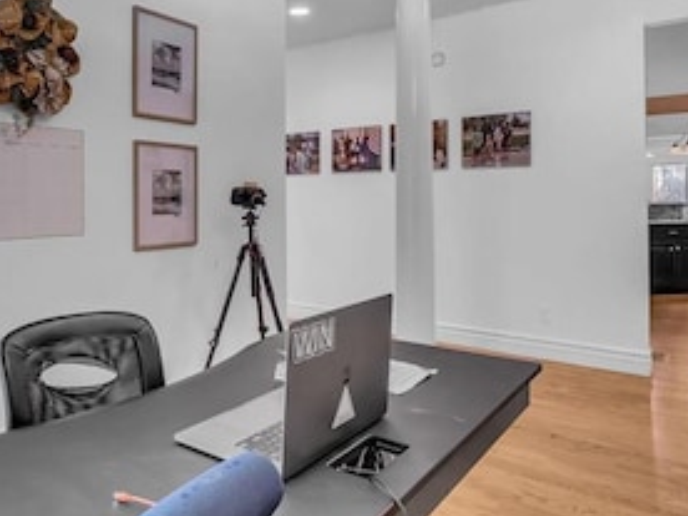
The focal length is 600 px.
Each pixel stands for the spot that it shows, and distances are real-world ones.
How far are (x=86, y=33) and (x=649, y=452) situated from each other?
126 inches

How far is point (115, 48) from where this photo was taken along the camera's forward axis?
2396 millimetres

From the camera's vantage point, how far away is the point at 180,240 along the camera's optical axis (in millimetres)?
2828

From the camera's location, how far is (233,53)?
3088 millimetres

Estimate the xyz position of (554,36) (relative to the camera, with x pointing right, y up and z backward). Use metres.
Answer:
(1.46, 1.62, -4.44)

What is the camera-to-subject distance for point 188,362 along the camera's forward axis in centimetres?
295

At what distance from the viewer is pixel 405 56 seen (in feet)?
11.9

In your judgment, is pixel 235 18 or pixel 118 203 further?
pixel 235 18

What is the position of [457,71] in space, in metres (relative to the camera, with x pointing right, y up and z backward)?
(0.86, 1.51, -4.83)

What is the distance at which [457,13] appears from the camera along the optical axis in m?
4.74

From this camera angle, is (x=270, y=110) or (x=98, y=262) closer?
(x=98, y=262)

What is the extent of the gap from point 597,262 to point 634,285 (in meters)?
0.26

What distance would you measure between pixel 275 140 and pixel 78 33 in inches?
55.3

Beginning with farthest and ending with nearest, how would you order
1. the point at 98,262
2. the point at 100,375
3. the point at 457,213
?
the point at 457,213 → the point at 98,262 → the point at 100,375

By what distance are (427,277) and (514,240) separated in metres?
1.27

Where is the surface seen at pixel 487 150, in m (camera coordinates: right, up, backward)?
(1.05, 0.86, -4.78)

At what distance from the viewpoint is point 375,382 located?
1272 millimetres

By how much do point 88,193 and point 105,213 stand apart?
122 mm

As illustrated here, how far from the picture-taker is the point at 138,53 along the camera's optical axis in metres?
2.49

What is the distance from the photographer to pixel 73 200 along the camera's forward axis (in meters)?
2.28

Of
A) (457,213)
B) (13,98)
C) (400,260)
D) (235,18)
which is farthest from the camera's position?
(457,213)

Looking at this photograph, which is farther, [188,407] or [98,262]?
[98,262]

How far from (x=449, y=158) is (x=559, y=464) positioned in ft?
8.55
